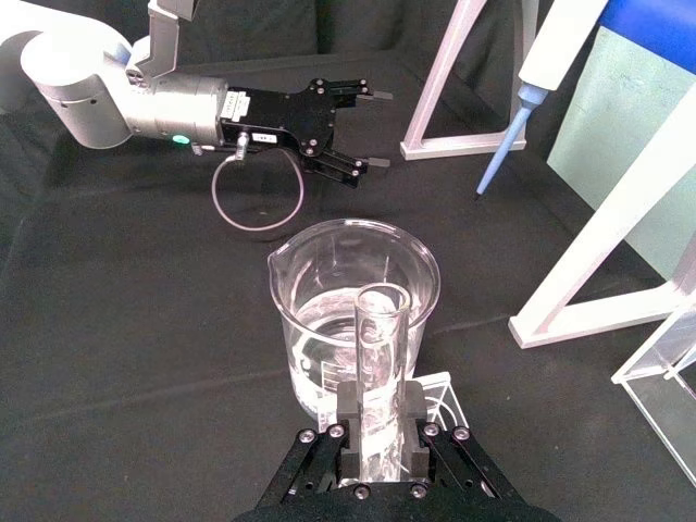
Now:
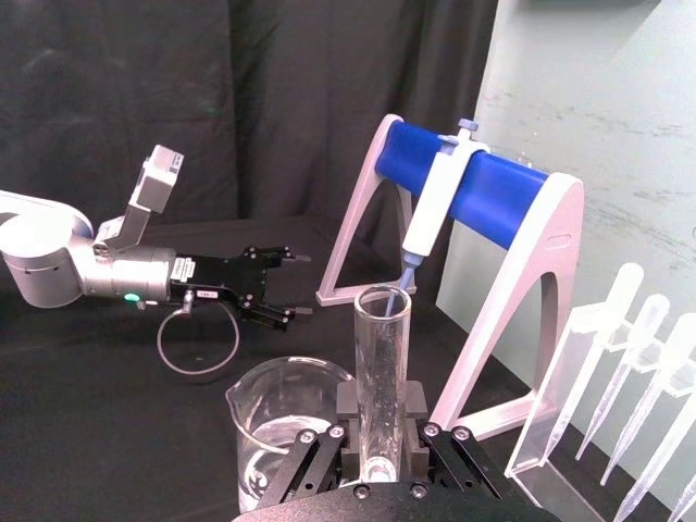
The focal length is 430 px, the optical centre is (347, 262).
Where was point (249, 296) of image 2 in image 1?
[313, 141]
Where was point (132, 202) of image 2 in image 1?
[152, 6]
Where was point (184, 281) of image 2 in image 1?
[236, 120]
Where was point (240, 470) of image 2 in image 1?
[290, 345]
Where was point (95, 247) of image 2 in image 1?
[128, 74]
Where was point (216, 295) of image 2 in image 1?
[275, 139]
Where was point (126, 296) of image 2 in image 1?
[174, 137]
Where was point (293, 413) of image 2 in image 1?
[350, 284]
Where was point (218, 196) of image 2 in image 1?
[292, 24]
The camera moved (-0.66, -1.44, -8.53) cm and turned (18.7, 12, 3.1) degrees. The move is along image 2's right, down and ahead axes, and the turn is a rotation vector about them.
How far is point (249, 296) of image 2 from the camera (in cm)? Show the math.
Same point in image 1: (313, 141)
Lens distortion: small
Without the rotation = (313, 141) rotated by (-18.7, -12, -3.1) degrees = (219, 287)
Disparity in x = 219 − 249 = -30 px
Pixels from centre = 219 − 347 = -128 px
Depth = (focal length × move right − pixels from centre × move ahead) / disparity = (430 × (-0.66) − (-128) × (-8.53)) / (-30) = (-283.8 − 1091.84) / (-30) = -1375.64 / (-30) = 45.9 cm
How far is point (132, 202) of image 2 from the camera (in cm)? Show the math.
Same point in image 1: (152, 6)
Lens distortion: small
Without the rotation = (152, 6) rotated by (-18.7, -12, -3.1) degrees = (55, 164)
Disparity in x = 55 − 132 = -77 px
Pixels from centre = 55 − 347 = -292 px
Depth = (focal length × move right − pixels from centre × move ahead) / disparity = (430 × (-0.66) − (-292) × (-8.53)) / (-77) = (-283.8 − 2490.76) / (-77) = -2774.56 / (-77) = 36.0 cm
